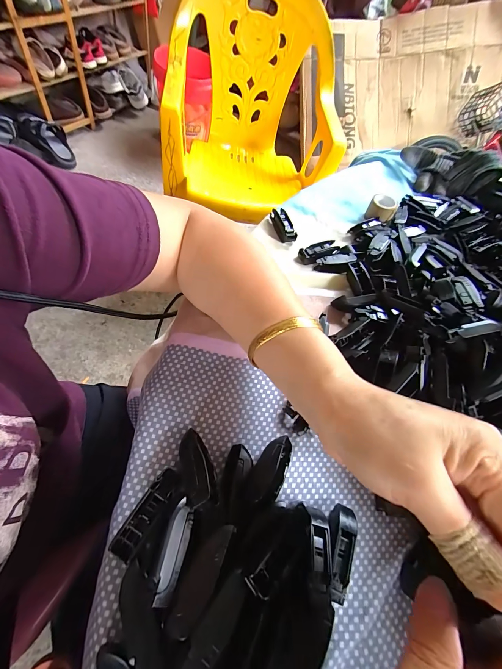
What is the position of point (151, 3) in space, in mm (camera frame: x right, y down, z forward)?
(-582, -1938, 1725)

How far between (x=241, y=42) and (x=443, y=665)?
4.847 ft

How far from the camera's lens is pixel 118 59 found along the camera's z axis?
165.4cm

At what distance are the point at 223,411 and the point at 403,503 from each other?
0.466 ft

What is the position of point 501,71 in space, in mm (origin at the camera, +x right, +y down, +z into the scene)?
(1390, -1461, 1636)

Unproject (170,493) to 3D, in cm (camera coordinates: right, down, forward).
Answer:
(-5.4, 10.7, 19.8)

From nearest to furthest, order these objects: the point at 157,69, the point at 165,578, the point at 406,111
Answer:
1. the point at 165,578
2. the point at 157,69
3. the point at 406,111

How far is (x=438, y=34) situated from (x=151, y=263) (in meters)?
2.314

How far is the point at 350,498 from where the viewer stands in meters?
0.230

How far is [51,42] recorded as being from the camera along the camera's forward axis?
4.789 feet

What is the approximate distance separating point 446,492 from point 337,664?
153 millimetres

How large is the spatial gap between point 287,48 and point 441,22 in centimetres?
121.0

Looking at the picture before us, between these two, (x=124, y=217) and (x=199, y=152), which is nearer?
(x=124, y=217)

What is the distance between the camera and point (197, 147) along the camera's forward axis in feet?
3.861

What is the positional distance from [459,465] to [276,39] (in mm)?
1383

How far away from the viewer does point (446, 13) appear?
4.961 ft

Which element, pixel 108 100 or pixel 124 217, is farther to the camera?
pixel 108 100

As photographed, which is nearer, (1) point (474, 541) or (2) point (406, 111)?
(1) point (474, 541)

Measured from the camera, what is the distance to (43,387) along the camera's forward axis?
0.257 m

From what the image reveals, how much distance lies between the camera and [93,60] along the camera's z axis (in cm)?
150.9

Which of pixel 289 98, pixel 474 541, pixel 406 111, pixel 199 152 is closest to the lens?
pixel 474 541

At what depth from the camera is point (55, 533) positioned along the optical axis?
1.311 ft

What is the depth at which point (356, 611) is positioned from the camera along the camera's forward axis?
7.78 inches
